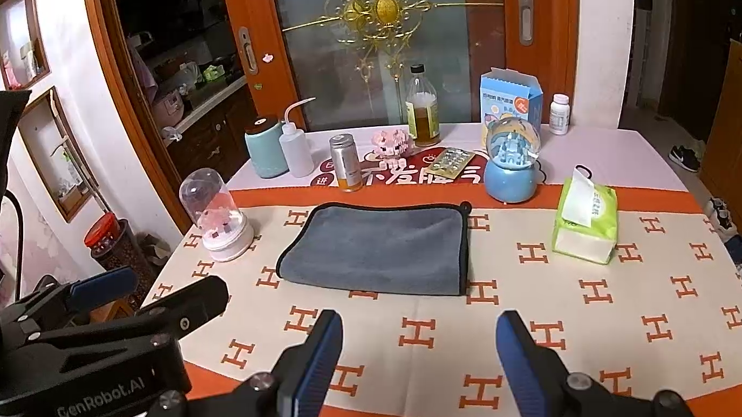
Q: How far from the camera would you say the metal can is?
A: ~24.3 in.
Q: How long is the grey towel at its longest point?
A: ~11.8 in.
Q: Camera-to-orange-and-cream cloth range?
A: ~13.6 in.
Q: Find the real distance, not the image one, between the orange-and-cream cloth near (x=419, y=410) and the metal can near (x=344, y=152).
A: ~18.8 in.
